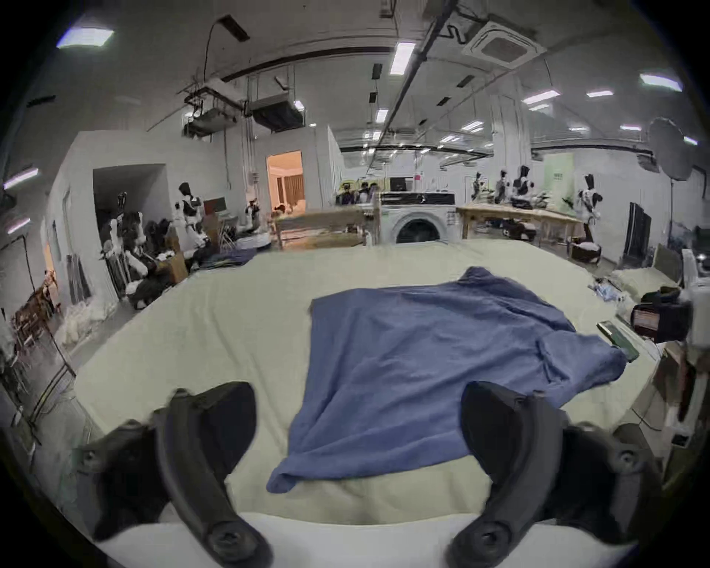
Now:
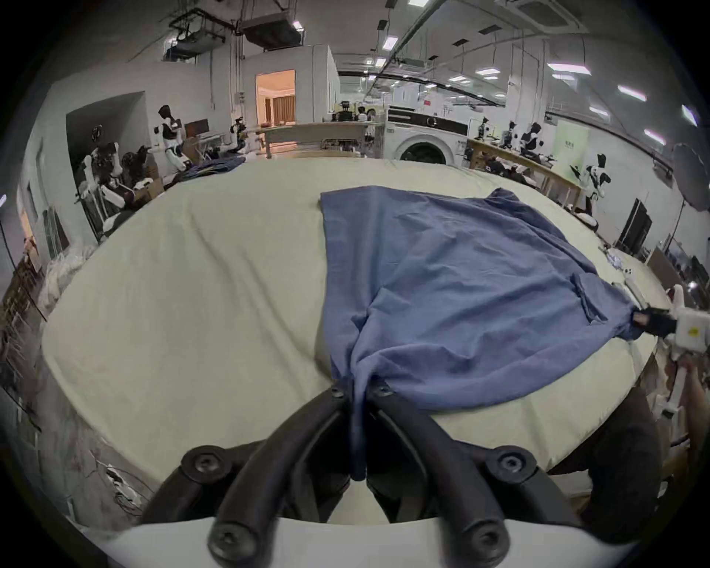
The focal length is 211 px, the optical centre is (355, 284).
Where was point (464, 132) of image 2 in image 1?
[452, 202]
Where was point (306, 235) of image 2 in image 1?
[297, 340]
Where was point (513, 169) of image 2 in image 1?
[511, 219]
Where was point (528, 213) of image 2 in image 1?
[500, 285]
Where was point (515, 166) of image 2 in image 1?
[512, 217]
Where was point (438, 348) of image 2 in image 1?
[372, 428]
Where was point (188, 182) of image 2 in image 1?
[207, 272]
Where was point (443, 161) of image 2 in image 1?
[436, 234]
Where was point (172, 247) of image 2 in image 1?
[197, 340]
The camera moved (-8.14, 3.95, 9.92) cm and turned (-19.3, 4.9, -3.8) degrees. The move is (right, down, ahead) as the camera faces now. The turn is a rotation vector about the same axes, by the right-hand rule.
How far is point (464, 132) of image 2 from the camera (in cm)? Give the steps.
Same point in image 1: (452, 202)
Lens distortion: too large to triangulate
Estimated depth ≈ 107.1 cm
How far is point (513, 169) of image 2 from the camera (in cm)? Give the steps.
Same point in image 1: (511, 219)
Lens distortion: too large to triangulate
Estimated depth ≈ 304.9 cm
